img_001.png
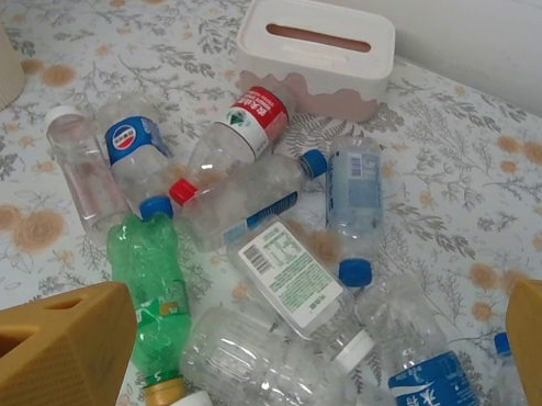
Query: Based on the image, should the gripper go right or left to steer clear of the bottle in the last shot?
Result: left
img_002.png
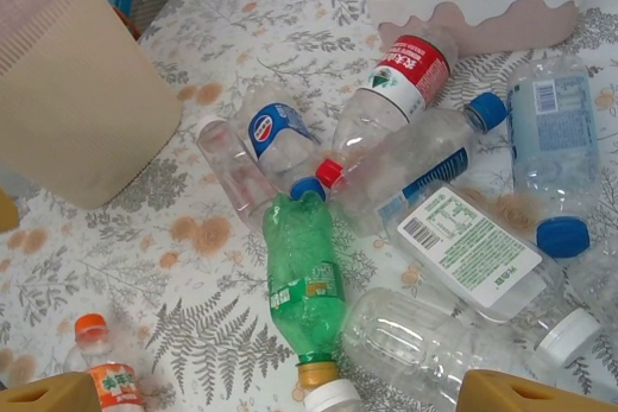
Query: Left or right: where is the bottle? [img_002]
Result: right
